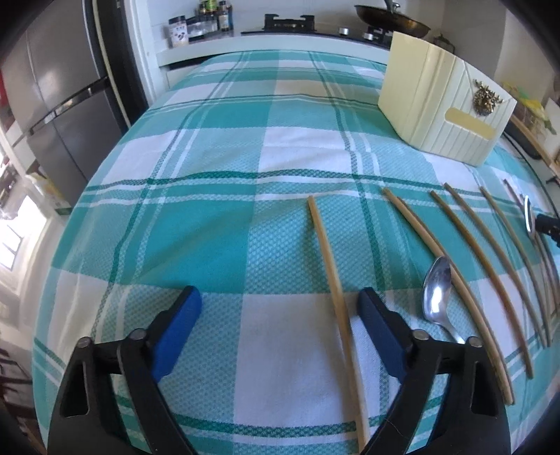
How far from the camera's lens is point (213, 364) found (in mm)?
93

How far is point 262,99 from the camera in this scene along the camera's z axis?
0.246 metres

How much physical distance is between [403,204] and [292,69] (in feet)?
1.186

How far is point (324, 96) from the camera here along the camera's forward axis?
0.842ft

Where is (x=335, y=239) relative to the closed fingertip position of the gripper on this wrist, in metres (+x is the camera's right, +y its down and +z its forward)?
(0.036, -0.030, 0.003)

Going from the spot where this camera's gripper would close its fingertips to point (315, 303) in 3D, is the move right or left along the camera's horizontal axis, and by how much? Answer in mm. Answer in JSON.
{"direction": "right", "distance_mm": 21}

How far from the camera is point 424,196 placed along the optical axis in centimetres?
15.6

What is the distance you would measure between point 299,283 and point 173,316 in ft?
0.224

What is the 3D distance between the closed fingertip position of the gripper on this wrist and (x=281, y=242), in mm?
28

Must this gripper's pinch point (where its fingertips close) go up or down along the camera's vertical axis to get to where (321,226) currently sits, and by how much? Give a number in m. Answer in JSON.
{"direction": "up", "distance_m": 0.038}

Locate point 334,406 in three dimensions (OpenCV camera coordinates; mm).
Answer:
(29, 88, 80)

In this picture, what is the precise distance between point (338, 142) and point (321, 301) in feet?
0.493

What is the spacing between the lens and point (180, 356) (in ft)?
0.306

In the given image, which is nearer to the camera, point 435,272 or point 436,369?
point 436,369

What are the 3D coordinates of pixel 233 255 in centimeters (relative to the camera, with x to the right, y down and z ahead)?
(-2.6, 1.4, 12.7)

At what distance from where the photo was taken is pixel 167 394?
8.0cm

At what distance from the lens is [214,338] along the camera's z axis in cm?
10.1

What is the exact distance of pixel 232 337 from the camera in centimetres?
10.2

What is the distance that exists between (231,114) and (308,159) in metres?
0.119

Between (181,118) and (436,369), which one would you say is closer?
(436,369)

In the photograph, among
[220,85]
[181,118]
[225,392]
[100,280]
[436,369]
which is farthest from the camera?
[220,85]

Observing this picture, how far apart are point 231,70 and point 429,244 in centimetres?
44.3

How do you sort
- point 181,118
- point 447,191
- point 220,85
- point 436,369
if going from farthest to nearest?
point 220,85
point 181,118
point 447,191
point 436,369

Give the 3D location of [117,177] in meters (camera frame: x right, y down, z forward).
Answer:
(-0.163, -0.055, 0.171)

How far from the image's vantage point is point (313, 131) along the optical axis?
0.200 meters

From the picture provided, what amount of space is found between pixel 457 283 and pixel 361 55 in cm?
62.4
